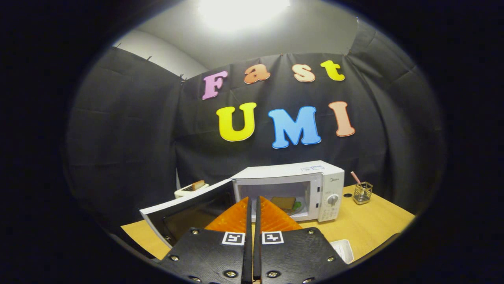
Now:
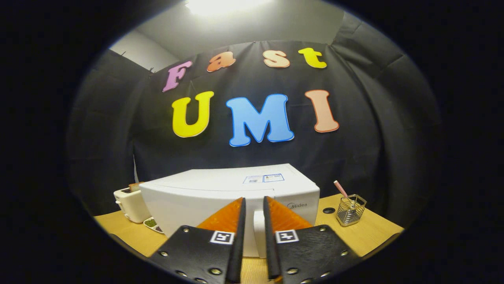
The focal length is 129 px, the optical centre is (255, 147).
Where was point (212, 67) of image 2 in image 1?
[249, 79]
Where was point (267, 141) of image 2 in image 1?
[301, 143]
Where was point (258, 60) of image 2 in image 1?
[289, 74]
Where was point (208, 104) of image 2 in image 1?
[252, 113]
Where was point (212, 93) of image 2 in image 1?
[254, 104]
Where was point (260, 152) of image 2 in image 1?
[296, 152]
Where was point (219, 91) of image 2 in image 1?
[260, 102]
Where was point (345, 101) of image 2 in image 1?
[360, 111]
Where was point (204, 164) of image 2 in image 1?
[251, 162]
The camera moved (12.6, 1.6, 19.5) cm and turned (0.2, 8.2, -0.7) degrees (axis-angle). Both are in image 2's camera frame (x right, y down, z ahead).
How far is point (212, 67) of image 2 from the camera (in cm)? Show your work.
In image 1: (249, 79)
Lens distortion: too large to triangulate
Estimated depth ≈ 70.6 cm
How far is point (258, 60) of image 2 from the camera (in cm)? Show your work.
In image 1: (289, 74)
Lens distortion: too large to triangulate
Estimated depth ≈ 67.0 cm
